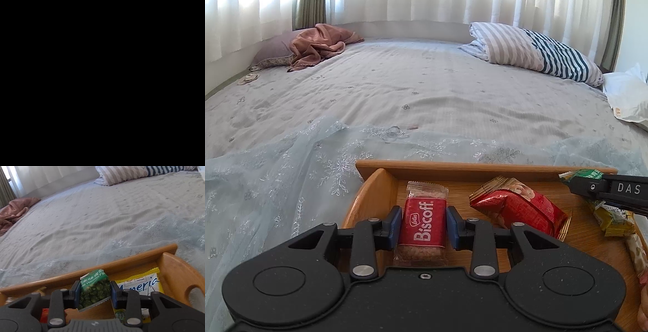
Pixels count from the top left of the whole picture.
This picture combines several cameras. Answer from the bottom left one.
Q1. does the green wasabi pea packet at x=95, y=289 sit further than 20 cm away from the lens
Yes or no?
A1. No

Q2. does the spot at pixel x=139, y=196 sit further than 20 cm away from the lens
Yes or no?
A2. Yes

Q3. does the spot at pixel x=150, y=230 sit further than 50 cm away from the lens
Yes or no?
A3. No

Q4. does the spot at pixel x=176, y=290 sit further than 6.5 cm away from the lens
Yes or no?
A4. Yes

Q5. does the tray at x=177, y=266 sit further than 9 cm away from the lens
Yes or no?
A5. Yes

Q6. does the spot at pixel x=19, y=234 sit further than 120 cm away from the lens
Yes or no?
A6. No

